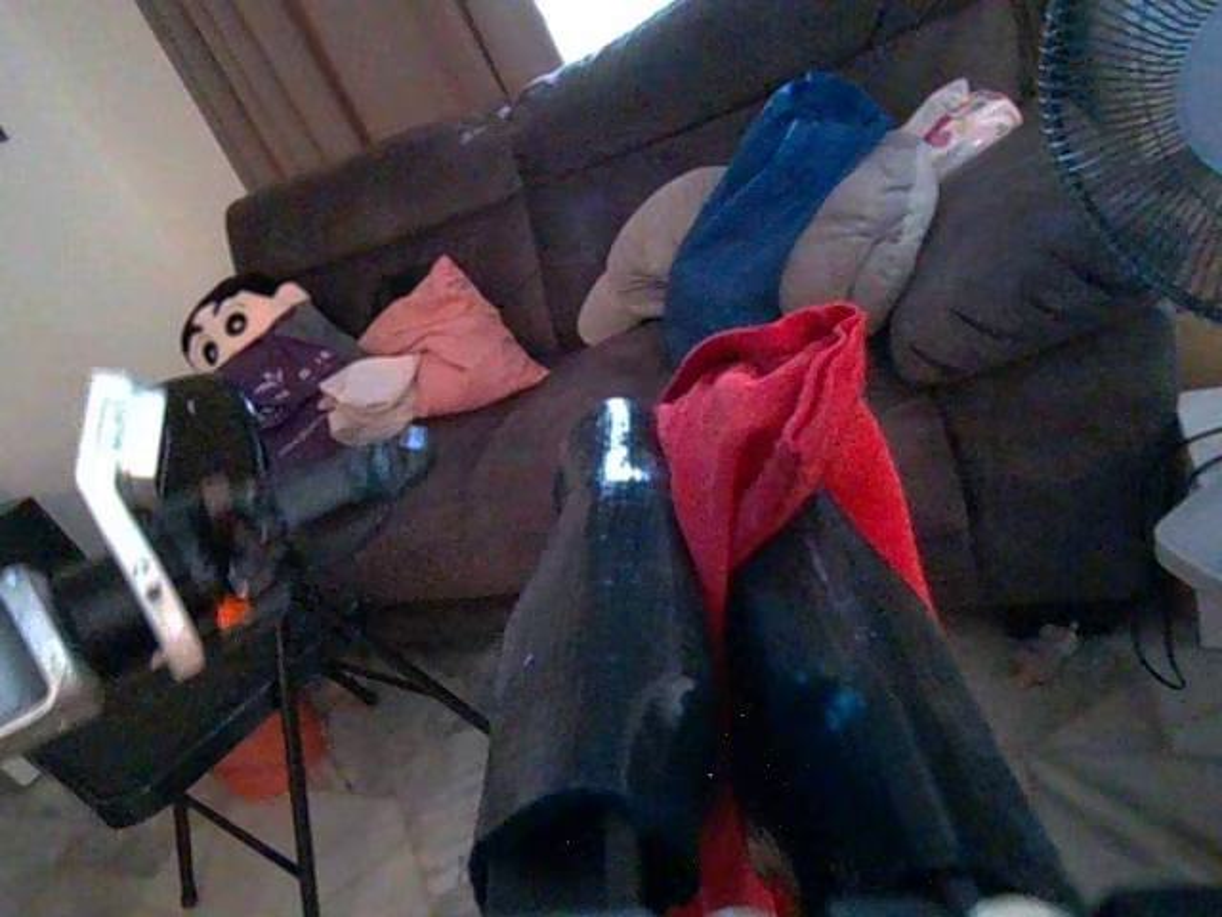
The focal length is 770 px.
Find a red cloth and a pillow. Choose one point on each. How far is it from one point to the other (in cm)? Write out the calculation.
Red cloth: pixel (766, 421), depth: about 6.8 cm
Pillow: pixel (854, 253), depth: about 86.6 cm
Difference in the image plane: about 33.8 cm
Depth difference = 86.6 - 6.8 = 79.8 cm
Total distance = sqrt(difference in the image plane^2 + depth difference^2) = sqrt(33.8^2 + 79.8^2) = 86.7 cm
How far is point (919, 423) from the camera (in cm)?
87.6
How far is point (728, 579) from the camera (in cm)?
6.2
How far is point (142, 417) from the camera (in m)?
0.259
